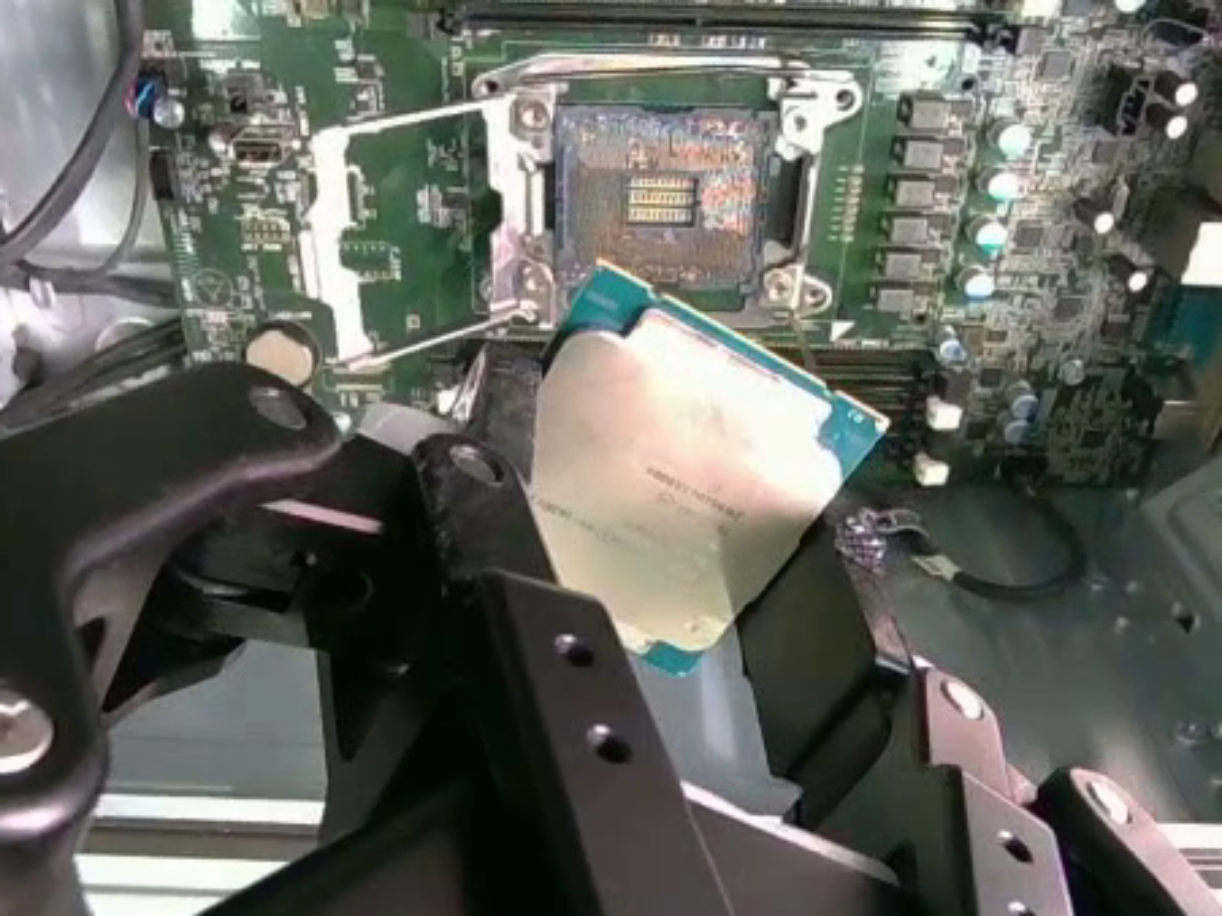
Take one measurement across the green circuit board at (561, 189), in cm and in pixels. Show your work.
Real size ≈ 28.1 cm
Edge pixels: (158, 189), (1174, 189)
Size in pixels = 1174 − 158 = 1016 px
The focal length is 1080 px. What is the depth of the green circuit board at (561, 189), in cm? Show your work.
Depth = focal length × real size ÷ size in pixels = 1080 × 28.1 ÷ 1016 = 29.9 cm
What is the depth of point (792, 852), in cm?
8.9
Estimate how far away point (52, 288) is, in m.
0.331
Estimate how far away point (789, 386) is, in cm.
14.0
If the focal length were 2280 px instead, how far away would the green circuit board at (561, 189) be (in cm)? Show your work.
Depth = focal length × real size ÷ size in pixels = 2280 × 28.1 ÷ 1016 = 63.1 cm
